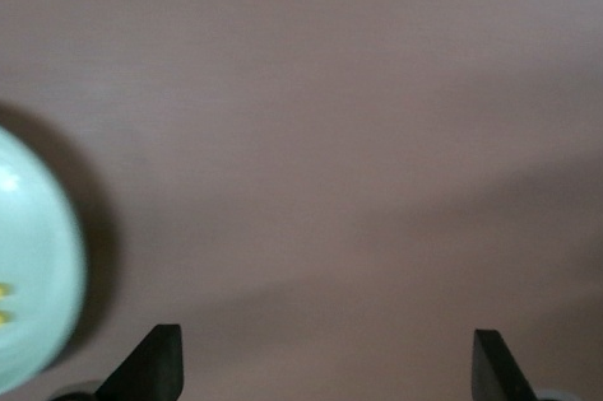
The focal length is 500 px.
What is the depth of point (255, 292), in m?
0.33
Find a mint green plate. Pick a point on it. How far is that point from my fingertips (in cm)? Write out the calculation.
Where the fingertips would meet: pixel (328, 353), depth ~ 16.4 cm
Mint green plate: pixel (14, 232), depth ~ 32.4 cm
Ahead = object depth - fingertip depth = 32.4 - 16.4 = 16.0 cm
Right of the fingertips ~ -21.8 cm
Down from the fingertips ~ -1.9 cm
Straight-line distance = sqrt(ahead**2 + right**2 + down**2) = sqrt(16.0**2 + (-21.8)**2 + (-1.9)**2) = 27.1 cm
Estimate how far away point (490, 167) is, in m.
0.32
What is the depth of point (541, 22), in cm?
30.7
